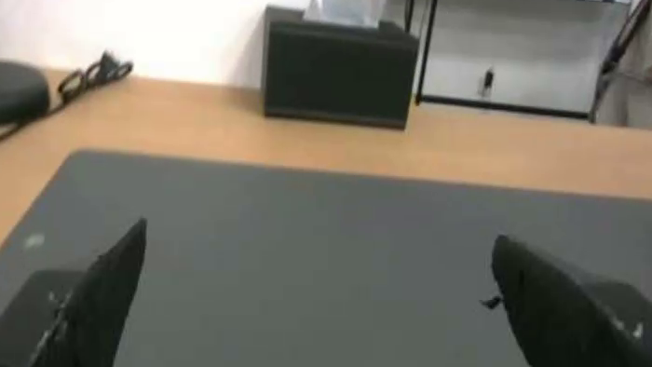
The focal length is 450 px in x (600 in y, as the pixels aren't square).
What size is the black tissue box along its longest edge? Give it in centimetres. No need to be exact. 21 centimetres
